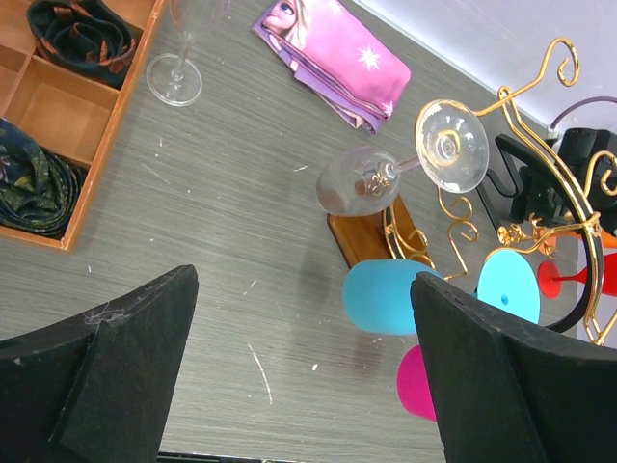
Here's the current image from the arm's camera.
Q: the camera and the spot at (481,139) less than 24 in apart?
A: Yes.
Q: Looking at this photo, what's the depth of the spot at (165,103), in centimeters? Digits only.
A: 46.3
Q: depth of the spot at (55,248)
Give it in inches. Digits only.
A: 13.7
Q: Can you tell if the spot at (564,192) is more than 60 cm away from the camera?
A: No.
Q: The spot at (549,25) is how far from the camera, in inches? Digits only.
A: 25.0
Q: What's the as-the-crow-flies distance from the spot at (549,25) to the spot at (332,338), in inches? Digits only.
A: 24.9
